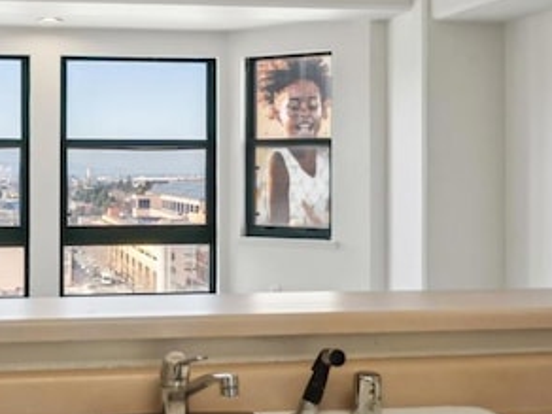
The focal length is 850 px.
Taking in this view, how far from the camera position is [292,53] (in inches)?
213

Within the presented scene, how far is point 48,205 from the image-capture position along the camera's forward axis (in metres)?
5.38

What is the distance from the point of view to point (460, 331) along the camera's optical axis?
1.34 metres

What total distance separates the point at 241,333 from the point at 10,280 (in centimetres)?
455

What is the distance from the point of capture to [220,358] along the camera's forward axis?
4.09 ft

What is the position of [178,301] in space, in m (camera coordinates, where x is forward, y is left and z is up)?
(1.36, 0.16, -0.15)

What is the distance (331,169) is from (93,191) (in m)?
1.59

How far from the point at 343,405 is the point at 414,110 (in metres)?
3.74

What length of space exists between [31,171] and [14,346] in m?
4.34

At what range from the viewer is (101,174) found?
5.60 m

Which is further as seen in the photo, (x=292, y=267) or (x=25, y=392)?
(x=292, y=267)

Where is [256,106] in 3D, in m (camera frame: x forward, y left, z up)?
(5.69, 0.14, 0.68)

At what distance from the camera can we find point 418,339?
4.37ft

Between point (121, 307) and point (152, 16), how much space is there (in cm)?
382

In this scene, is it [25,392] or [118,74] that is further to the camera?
[118,74]

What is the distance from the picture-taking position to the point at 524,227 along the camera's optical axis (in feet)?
15.7

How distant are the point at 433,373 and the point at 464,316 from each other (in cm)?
10

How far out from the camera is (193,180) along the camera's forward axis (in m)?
5.83

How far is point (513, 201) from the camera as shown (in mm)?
4867

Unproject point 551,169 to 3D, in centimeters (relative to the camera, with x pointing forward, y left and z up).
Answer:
(450, -140, 20)

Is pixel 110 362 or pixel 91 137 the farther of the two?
pixel 91 137
